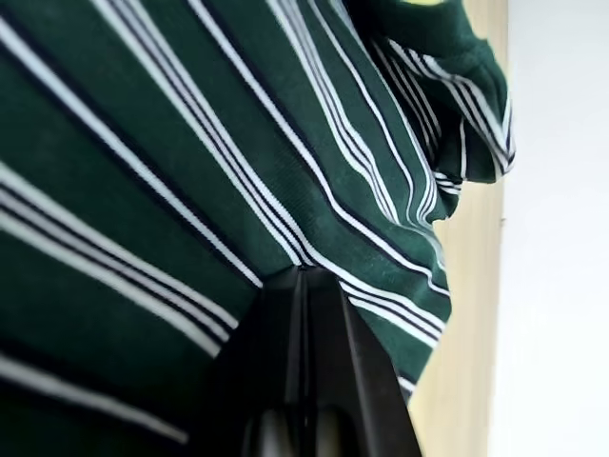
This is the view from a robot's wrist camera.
- depth from camera for the point at (246, 191)
Answer in centimeters.
- 8.5 cm.
- Depth estimate for the point at (274, 187), please. Answer in centimeters.
- 9.2 cm.
- How far is the point at (579, 180) from where the picture was taken? Answer in centimeters.
- 48.5 cm.
- What distance is there between the point at (246, 191) and the point at (274, 187)? Answer in centimeters.
- 1.0 cm.
